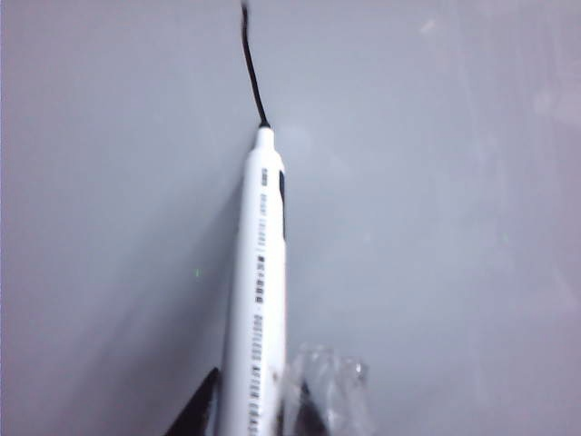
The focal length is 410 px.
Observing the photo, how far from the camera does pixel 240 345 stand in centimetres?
10.0
